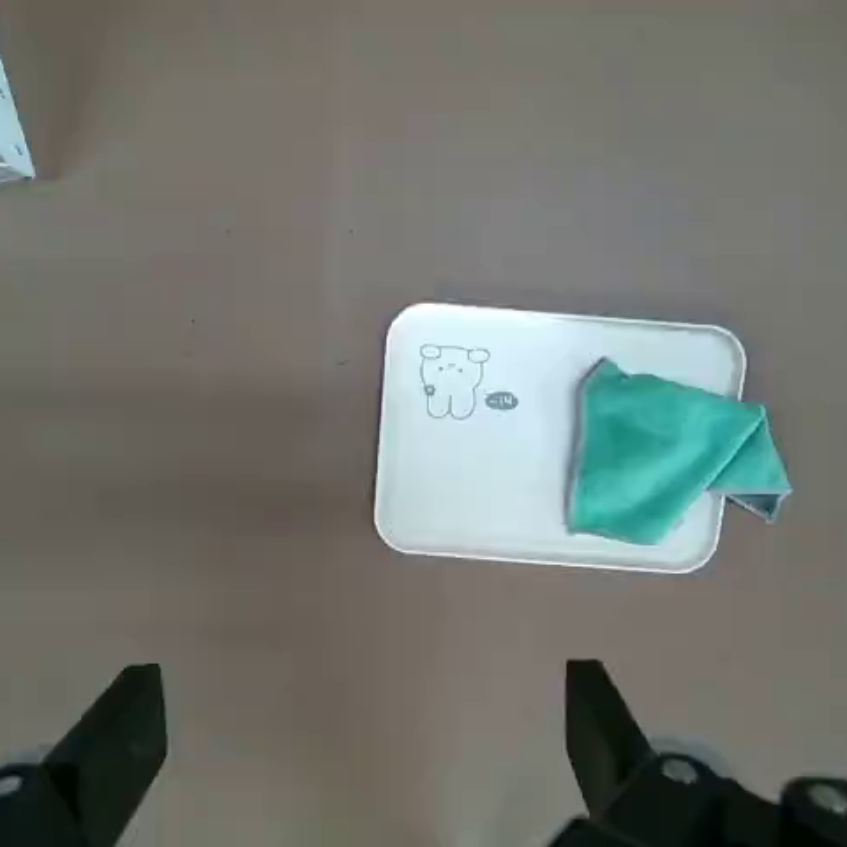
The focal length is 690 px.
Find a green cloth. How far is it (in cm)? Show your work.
Position in the image: (659, 442)
Edges: (575, 446), (784, 468)
Apparent size = sqrt((784 - 575)^2 + (468 - 446)^2) = 210 px
Actual size: about 17.8 cm
Distance = focal length * actual size / apparent size = 690 * 17.8 / 210 = 58.5 cm
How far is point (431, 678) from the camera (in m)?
0.63
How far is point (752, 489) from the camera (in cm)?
57.7
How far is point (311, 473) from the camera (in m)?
0.60
